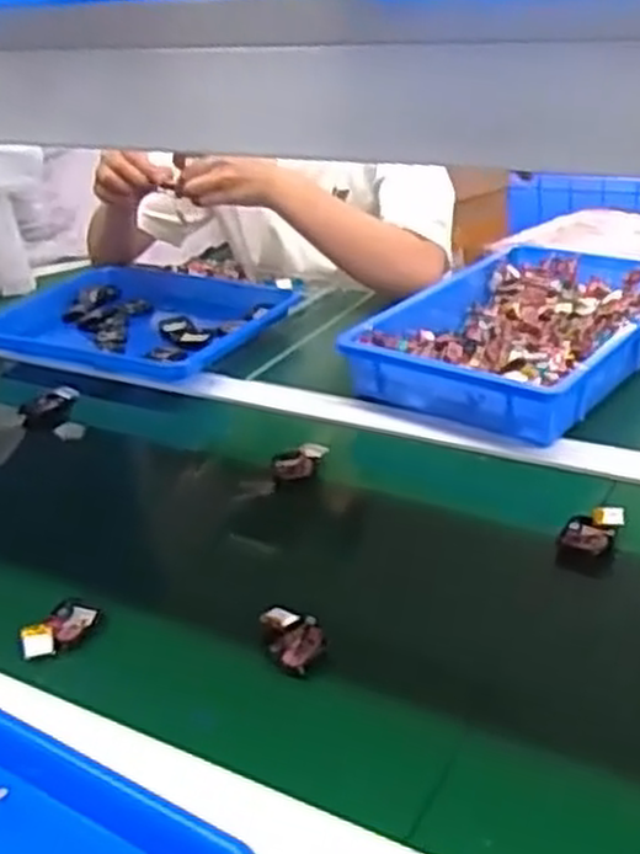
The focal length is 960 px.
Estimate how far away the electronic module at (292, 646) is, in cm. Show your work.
Opposite edges: (291, 610), (291, 677)
True size ≈ 4.5 cm
Apparent size = 677 − 610 = 67 px
Distance = focal length × true size / apparent size = 960 × 4.5 / 67 = 64.5 cm
